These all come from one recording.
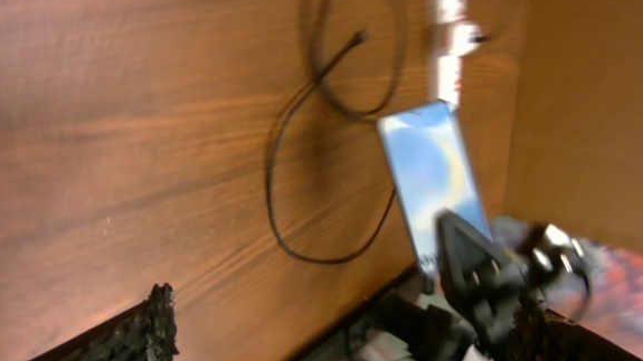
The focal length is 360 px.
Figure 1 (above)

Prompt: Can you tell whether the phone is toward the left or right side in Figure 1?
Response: right

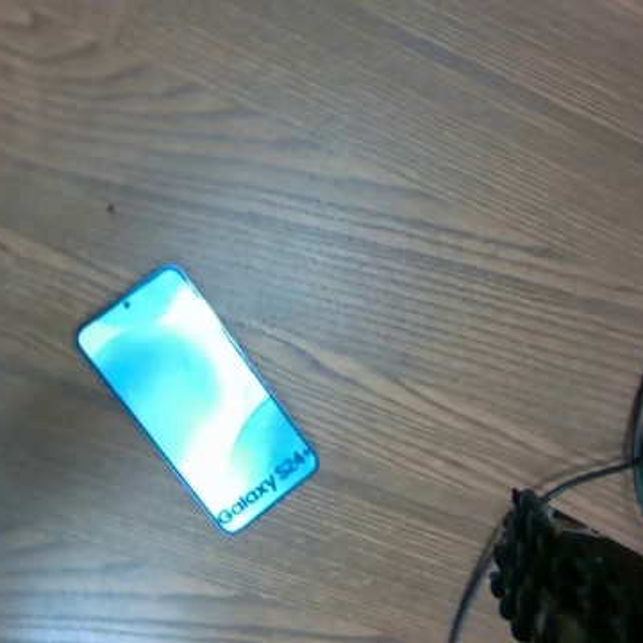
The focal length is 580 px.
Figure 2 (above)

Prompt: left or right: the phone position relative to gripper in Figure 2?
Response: left

